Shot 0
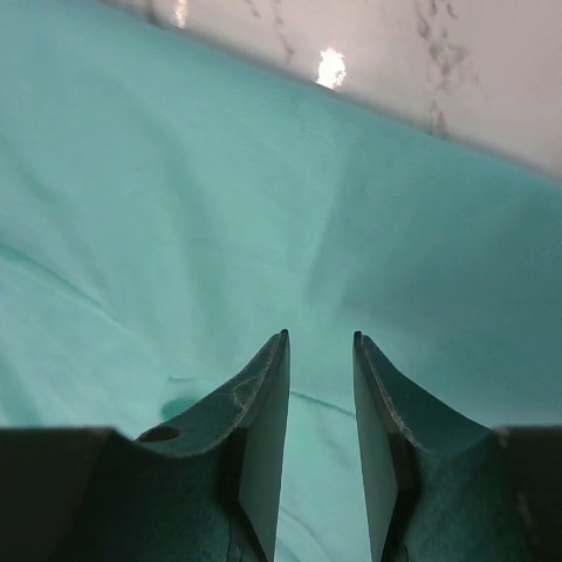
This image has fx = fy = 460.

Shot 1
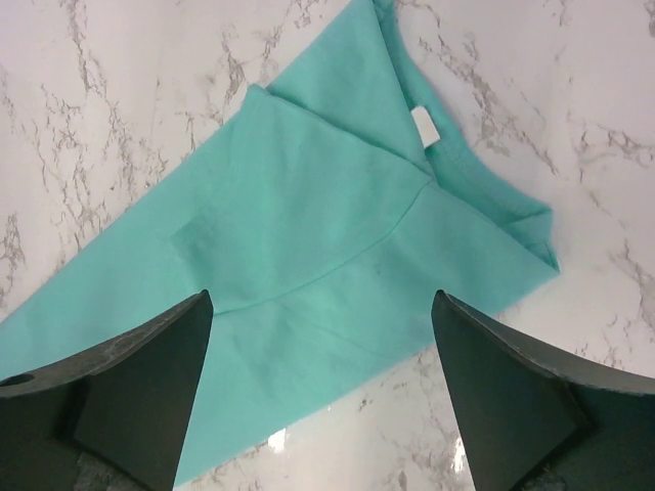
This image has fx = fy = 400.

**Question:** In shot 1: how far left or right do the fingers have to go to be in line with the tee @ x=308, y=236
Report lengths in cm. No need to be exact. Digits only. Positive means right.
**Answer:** -1

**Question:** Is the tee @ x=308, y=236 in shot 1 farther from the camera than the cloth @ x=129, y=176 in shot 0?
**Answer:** yes

